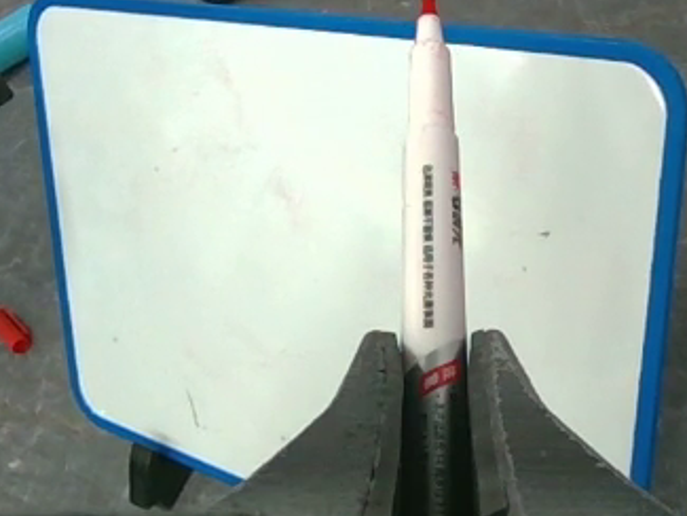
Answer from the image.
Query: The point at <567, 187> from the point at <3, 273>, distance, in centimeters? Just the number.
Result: 43.7
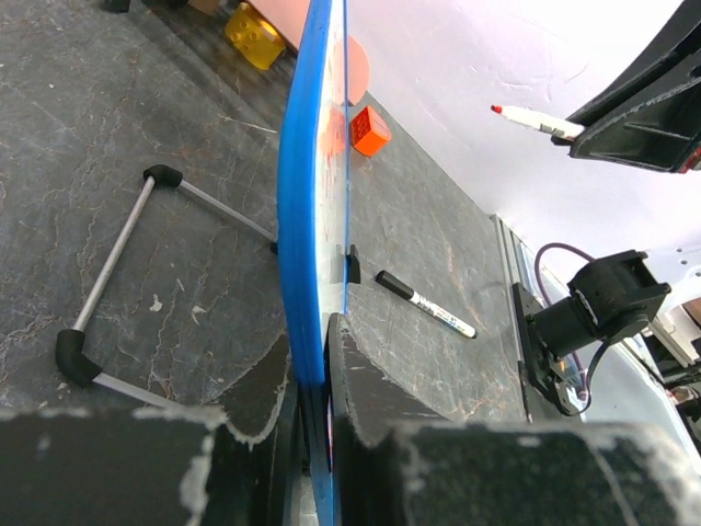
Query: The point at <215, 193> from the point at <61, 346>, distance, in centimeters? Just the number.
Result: 16.4
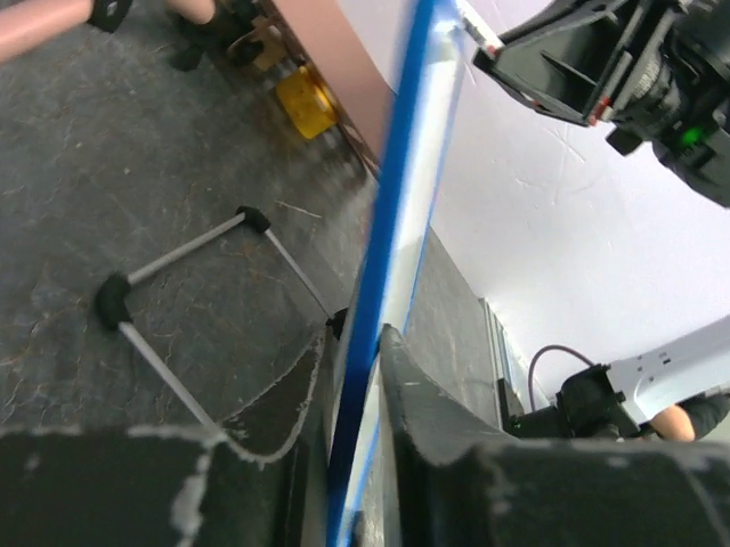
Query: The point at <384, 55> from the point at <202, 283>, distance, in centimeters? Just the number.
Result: 57.5
